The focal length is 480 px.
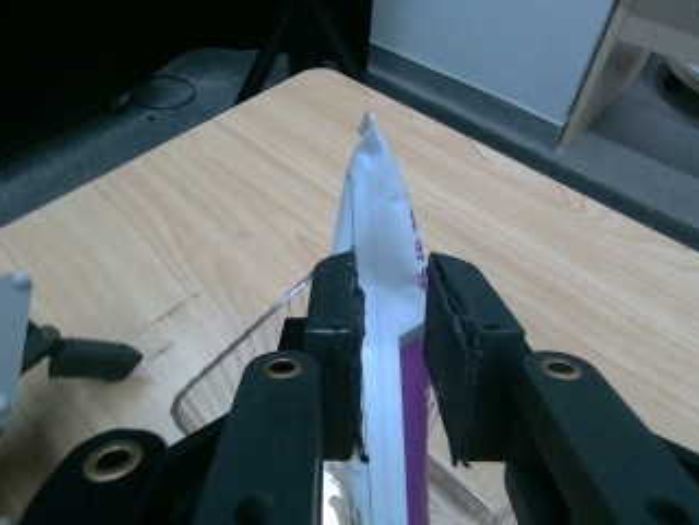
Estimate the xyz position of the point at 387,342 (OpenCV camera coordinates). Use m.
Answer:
(0.007, 0.016, 0.093)

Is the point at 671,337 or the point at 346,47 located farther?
the point at 346,47

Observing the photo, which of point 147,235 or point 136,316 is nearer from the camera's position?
point 136,316

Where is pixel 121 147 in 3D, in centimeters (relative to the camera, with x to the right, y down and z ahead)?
(-68.7, -34.6, 142.6)

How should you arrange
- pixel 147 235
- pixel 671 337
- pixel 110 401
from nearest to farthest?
pixel 110 401 < pixel 671 337 < pixel 147 235

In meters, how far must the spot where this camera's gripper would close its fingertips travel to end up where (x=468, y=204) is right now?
0.267

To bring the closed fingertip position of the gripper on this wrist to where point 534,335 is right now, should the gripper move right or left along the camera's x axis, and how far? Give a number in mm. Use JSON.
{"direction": "right", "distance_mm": 104}

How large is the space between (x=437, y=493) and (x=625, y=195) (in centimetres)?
127.1

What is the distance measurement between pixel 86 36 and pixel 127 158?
332mm

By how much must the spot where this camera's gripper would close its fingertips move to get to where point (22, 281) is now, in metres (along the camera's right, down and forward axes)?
(-0.125, 0.000, 0.056)

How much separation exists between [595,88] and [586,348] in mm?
1205

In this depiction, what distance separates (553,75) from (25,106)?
141.9cm

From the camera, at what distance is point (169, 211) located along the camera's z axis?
1.157 feet

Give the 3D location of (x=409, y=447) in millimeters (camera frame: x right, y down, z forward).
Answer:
(12, 37, 95)

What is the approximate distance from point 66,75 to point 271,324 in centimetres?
134.7

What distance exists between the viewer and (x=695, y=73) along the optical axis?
145.0cm

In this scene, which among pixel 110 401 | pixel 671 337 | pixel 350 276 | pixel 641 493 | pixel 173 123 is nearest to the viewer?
pixel 641 493

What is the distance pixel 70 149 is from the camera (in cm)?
141.1

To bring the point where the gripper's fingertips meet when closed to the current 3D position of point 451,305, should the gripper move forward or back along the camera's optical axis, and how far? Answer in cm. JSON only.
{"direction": "back", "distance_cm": 2.8}

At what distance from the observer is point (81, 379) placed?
26.9cm

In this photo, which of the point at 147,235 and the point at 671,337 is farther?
the point at 147,235

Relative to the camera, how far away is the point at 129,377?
0.892ft

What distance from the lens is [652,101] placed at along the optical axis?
5.054ft

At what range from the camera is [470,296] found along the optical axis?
84 millimetres

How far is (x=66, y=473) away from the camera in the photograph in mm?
54

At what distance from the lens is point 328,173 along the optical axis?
0.380 meters

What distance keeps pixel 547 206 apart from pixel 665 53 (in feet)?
3.364
